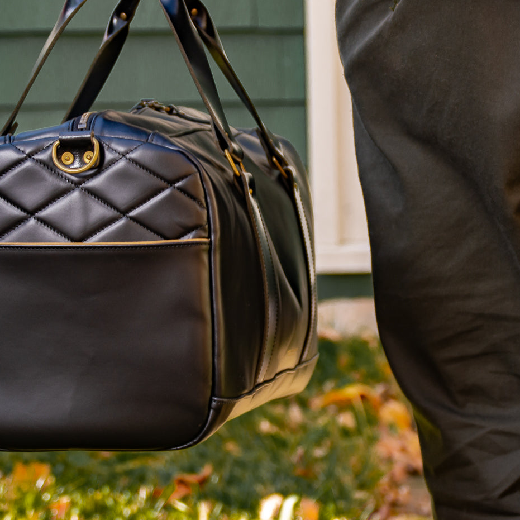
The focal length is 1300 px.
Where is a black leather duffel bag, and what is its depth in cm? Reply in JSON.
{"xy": [125, 262], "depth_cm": 123.7}
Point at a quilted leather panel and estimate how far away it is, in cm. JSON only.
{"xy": [82, 198], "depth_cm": 124.9}
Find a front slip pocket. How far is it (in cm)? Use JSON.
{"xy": [80, 345], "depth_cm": 124.3}
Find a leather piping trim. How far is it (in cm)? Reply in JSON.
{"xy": [99, 242], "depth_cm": 123.6}
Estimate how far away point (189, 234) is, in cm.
123.7
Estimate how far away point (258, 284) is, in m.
1.302
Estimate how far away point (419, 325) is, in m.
1.371
